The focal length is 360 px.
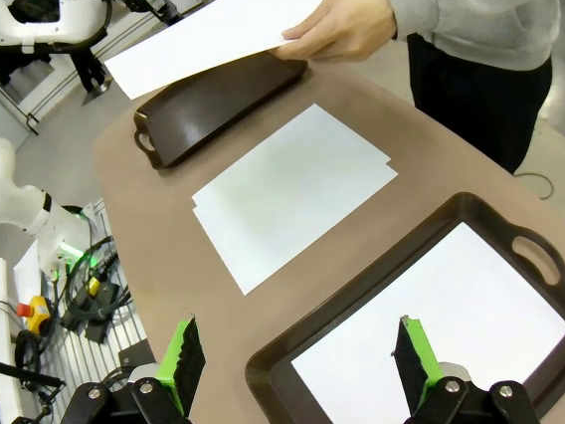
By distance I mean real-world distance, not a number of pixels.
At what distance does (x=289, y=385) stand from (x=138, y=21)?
4.56 metres

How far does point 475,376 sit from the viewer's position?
345 millimetres

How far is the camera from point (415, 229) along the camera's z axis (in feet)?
1.46

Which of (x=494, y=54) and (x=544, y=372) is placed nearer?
(x=544, y=372)

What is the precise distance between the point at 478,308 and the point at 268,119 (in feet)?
1.68

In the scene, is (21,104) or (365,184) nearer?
(365,184)

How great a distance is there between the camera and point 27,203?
0.72 metres

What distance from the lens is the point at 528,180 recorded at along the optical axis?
4.323ft

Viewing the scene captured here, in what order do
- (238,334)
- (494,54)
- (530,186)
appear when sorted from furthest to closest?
(530,186) > (494,54) > (238,334)

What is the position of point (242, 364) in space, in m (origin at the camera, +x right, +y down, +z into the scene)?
(-0.056, 0.208, 0.459)

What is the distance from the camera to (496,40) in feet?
1.62

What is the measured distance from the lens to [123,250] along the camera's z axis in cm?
65.2

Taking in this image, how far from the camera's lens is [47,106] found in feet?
12.22

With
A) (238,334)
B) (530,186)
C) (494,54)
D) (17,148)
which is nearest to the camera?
(238,334)

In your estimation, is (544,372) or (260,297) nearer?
(544,372)

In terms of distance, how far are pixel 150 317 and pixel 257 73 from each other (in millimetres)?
578

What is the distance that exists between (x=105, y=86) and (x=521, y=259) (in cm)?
398.1

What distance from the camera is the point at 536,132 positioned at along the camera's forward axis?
1.42m

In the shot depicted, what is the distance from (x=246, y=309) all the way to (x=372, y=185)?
26.4 cm

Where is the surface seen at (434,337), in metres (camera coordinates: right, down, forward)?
(0.183, 0.152, 0.390)

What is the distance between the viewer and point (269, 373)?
432mm

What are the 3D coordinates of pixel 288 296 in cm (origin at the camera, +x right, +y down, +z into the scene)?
(0.9, 11.7, 49.1)
